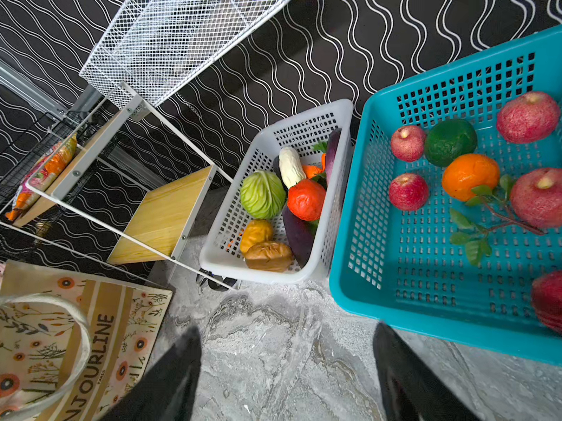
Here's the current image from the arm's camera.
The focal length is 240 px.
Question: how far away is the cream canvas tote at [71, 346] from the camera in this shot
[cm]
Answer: 46.0 centimeters

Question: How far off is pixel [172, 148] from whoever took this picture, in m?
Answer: 0.749 meters

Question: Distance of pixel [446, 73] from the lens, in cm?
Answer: 33.5 centimeters

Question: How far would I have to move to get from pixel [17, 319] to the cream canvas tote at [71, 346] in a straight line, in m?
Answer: 0.096 meters

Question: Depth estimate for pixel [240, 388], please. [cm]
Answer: 39.2 centimeters

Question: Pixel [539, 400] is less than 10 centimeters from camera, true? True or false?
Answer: False

